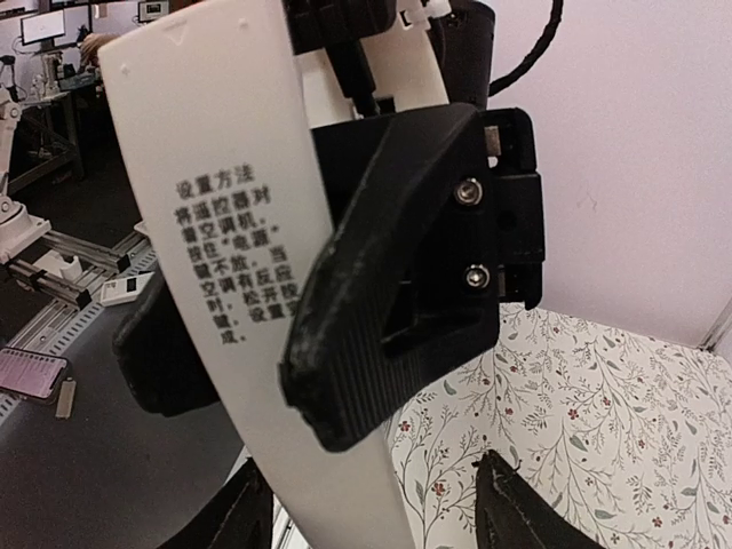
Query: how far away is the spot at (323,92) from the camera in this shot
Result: around 11.8cm
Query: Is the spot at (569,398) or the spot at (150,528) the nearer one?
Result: the spot at (150,528)
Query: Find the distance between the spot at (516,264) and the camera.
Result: around 10.2cm
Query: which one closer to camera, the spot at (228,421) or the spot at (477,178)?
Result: the spot at (477,178)
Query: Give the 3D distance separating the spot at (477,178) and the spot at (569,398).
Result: around 54.5cm
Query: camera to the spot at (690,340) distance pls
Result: around 67.6cm
